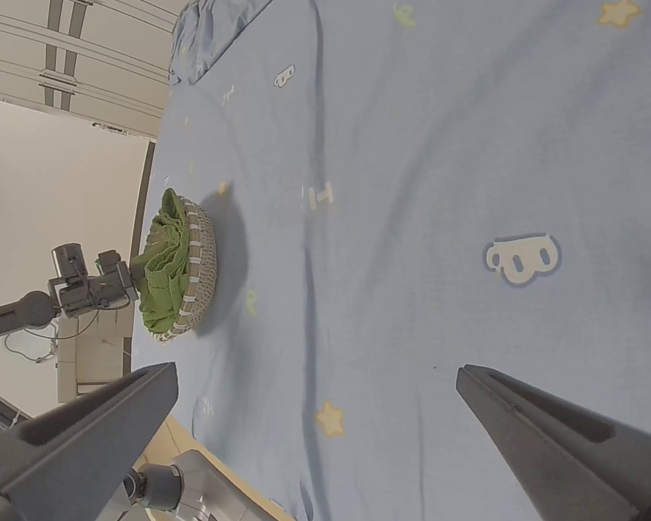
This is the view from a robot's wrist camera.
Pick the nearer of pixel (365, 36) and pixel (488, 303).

Pixel (488, 303)

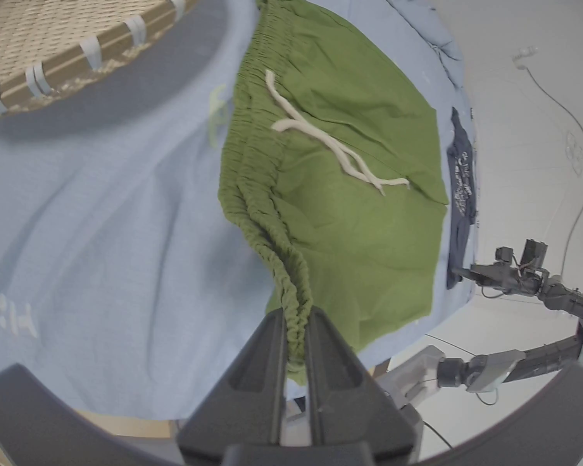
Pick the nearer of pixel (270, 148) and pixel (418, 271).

Pixel (270, 148)

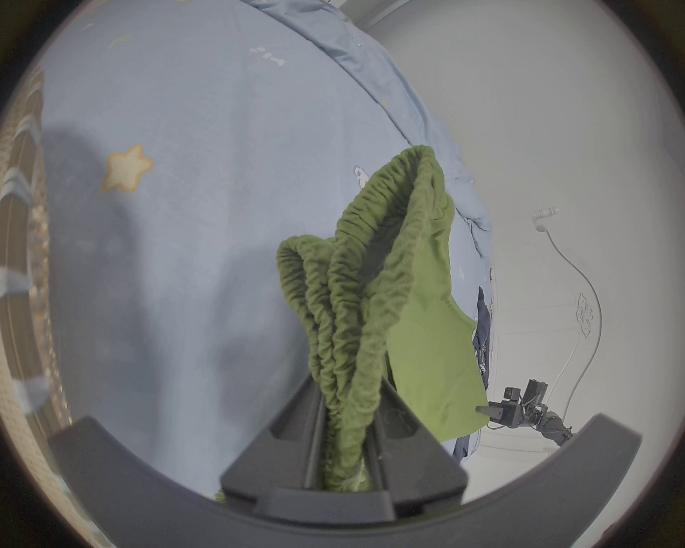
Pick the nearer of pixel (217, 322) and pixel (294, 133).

Pixel (217, 322)

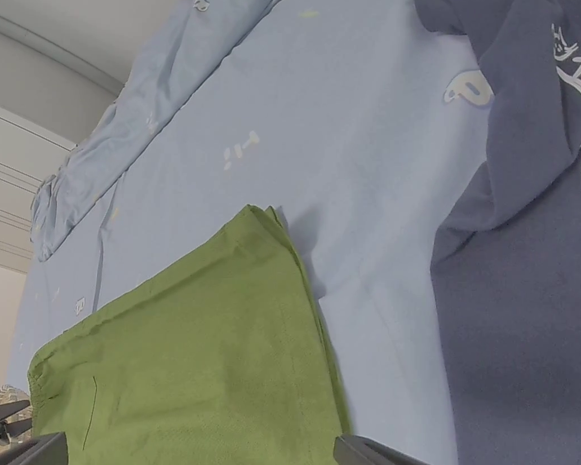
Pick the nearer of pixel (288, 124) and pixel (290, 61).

Pixel (288, 124)

